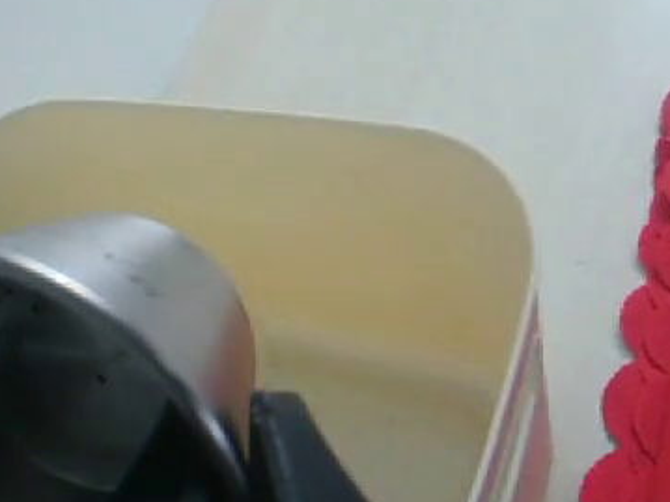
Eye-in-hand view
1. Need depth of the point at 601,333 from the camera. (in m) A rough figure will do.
Approx. 0.40 meters.
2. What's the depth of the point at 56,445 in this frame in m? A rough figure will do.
Approx. 0.16 meters.
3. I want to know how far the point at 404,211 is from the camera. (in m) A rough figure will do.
Approx. 0.33 meters.
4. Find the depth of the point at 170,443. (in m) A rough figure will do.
Approx. 0.10 meters.
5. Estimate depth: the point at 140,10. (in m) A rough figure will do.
Approx. 0.52 meters.
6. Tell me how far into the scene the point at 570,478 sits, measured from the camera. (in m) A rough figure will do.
Approx. 0.37 meters.
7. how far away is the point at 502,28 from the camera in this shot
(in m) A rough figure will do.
Approx. 0.52 meters.
